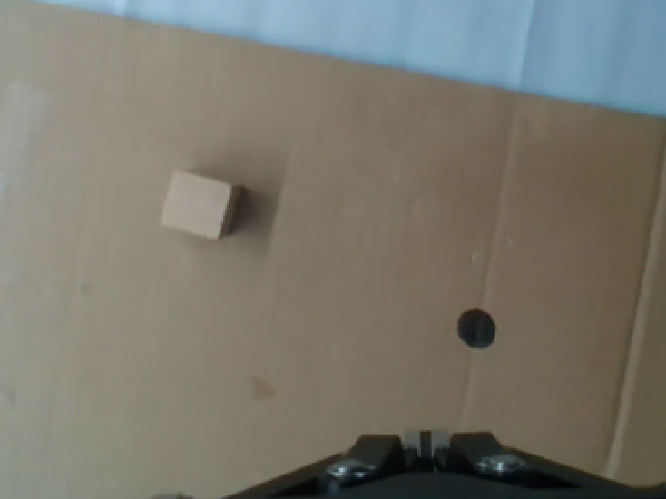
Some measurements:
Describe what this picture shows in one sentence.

A small tan block sits on a brown cardboard surface with a round black spot on it, with pale blue material along the top and a black gripper at the bottom edge.

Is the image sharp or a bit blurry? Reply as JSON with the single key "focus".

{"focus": "a bit blurry"}

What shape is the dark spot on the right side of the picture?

It is roughly round.

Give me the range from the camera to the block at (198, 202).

It's 43 centimeters away.

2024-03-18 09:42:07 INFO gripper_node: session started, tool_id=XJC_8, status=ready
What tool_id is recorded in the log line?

The tool_id is XJC_8.

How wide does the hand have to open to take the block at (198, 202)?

My estimate is 3 centimeters.

